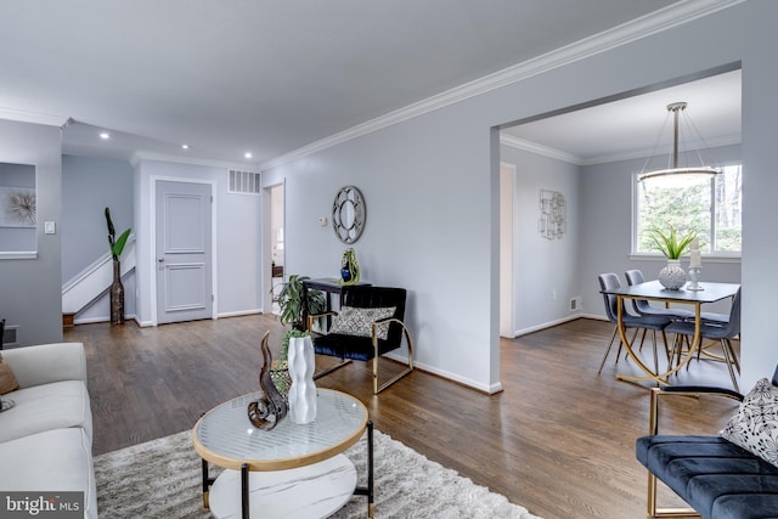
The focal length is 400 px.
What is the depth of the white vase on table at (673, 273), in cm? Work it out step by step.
Opposite edges: (672, 259), (672, 290)
Physical size ≈ 29.2 cm
Size in pixels = 290 − 259 = 31 px
Distance = focal length × physical size / size in pixels = 400 × 29.2 / 31 = 376.8 cm
